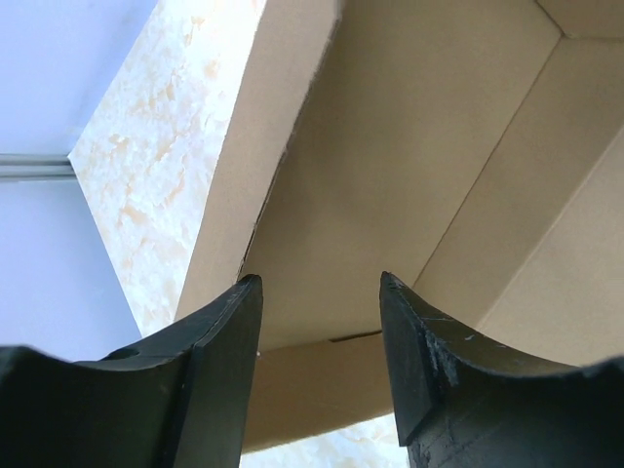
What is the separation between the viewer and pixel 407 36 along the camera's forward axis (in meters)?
0.161

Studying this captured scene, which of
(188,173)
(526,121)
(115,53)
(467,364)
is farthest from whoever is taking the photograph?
(115,53)

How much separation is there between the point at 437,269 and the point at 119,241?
1.507 ft

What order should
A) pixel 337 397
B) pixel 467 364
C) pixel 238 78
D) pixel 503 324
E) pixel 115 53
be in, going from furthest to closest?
pixel 115 53, pixel 238 78, pixel 503 324, pixel 337 397, pixel 467 364

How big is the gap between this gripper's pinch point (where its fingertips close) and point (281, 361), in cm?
8.0

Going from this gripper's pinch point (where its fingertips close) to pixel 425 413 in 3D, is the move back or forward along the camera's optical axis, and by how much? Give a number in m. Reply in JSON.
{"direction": "back", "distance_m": 0.067}

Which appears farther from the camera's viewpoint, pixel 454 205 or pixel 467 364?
pixel 454 205

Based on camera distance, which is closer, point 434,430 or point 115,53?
point 434,430

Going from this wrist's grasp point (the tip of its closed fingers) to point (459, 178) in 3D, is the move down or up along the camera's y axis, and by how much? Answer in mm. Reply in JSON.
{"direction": "up", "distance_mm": 53}

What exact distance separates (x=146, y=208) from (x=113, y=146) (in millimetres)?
106

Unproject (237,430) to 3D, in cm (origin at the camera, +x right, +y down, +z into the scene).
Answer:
(-2.3, 5.5, 10.7)

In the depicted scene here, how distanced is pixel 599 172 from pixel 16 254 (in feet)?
2.195

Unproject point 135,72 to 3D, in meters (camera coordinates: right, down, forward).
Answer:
(-0.225, -0.200, 0.466)

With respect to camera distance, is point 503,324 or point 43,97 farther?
point 43,97

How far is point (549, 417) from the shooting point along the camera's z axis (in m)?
0.043

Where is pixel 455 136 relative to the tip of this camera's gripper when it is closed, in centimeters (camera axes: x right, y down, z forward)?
(7.6, -7.4, 6.1)

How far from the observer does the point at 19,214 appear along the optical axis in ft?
1.825

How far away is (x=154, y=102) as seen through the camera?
454mm

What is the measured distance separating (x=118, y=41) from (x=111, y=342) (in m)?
0.416

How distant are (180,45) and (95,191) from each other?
0.275m

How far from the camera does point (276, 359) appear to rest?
207 millimetres

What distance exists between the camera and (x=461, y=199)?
24.7 cm

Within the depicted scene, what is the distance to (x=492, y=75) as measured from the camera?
20.2 cm

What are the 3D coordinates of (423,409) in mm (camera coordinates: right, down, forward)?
(24, 39, 84)

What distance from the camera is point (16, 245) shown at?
0.534m

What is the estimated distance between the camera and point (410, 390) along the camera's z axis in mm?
96

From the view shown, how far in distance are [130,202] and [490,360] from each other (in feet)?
1.749
